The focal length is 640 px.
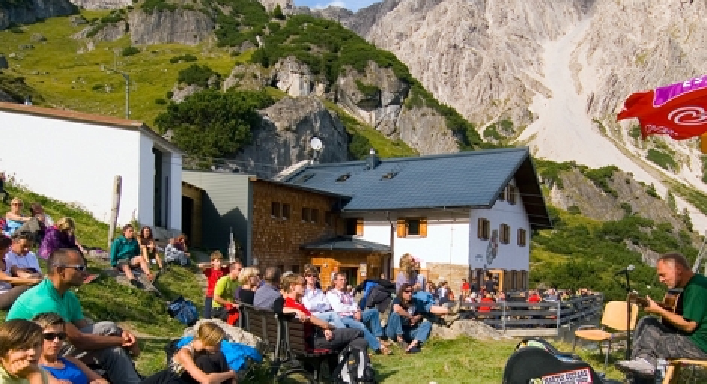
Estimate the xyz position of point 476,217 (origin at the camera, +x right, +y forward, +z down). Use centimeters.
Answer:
(518, 2668, 109)

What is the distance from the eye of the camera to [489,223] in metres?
27.7

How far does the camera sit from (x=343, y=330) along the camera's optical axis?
23.5 ft

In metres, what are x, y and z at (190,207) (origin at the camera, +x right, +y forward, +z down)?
(-6.78, 26.60, 0.64)

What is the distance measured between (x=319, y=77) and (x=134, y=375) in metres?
63.4

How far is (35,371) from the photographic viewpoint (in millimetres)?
3749

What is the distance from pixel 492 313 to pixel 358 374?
10.3 m

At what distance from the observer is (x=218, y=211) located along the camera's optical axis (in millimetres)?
25575

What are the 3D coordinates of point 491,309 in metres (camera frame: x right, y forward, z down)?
(3.54, 16.16, 3.02)

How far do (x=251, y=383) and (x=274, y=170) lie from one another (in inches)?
1633

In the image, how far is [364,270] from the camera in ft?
90.7

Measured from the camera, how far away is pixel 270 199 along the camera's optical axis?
26323 mm

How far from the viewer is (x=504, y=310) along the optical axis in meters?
15.8

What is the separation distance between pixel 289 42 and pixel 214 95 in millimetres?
24680

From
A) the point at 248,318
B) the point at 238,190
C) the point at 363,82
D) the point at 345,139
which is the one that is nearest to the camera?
the point at 248,318

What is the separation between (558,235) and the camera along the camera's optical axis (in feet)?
187

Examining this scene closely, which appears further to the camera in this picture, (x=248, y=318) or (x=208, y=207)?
(x=208, y=207)

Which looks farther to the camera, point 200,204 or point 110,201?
point 200,204

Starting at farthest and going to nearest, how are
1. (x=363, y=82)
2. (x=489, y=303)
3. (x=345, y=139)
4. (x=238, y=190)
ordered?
(x=363, y=82), (x=345, y=139), (x=238, y=190), (x=489, y=303)

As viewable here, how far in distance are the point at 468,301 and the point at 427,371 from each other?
10.2m

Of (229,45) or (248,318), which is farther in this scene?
(229,45)

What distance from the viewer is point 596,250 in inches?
2151

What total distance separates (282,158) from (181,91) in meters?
15.8
